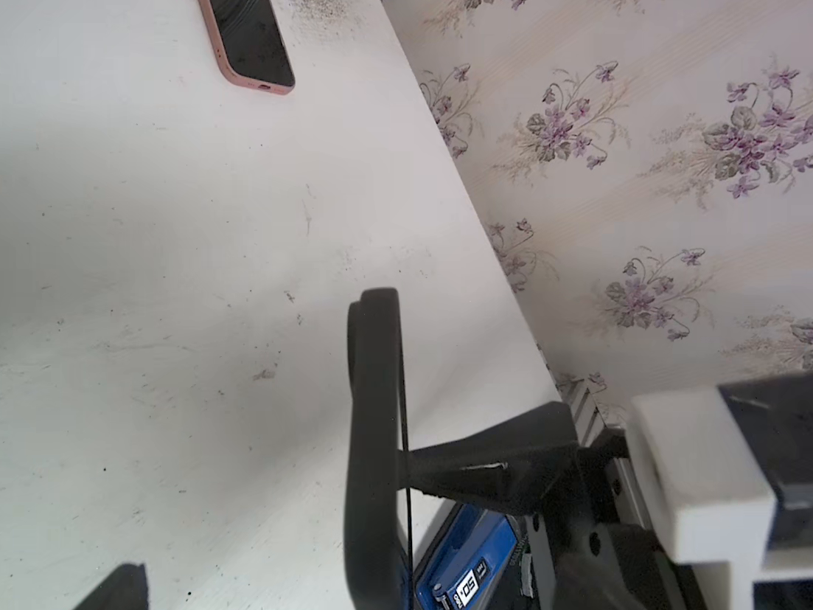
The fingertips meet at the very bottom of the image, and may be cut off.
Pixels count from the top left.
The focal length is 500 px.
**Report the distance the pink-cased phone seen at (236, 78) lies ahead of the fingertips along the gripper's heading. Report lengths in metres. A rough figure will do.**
0.37 m.

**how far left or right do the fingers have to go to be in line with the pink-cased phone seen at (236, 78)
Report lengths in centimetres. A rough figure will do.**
Left by 10 cm.

